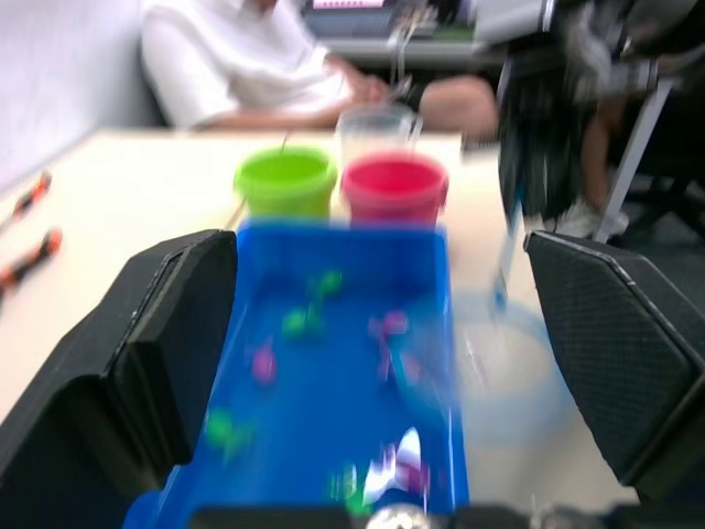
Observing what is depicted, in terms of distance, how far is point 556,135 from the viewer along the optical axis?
0.818 ft

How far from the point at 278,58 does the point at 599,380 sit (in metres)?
1.100

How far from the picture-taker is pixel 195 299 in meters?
0.071

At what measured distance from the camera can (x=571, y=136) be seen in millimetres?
248

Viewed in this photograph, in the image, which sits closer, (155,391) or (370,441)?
(155,391)

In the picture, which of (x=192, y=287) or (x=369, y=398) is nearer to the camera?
(x=192, y=287)

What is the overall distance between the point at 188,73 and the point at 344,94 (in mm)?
360

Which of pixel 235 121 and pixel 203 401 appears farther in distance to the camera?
pixel 235 121

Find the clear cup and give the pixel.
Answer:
(375,126)

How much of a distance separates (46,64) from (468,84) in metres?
0.797

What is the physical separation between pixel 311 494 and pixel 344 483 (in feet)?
0.071

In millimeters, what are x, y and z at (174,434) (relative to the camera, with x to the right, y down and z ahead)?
(-27, 27, 67)

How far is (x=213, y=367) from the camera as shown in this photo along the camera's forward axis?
8.1 cm

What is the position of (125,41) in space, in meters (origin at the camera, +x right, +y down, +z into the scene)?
(-0.472, -0.463, 0.894)

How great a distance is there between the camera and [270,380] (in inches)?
13.48

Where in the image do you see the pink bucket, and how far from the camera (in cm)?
(394, 186), 49.4 cm

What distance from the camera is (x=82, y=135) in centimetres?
81.6

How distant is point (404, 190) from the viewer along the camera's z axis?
494mm

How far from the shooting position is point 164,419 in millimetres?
65
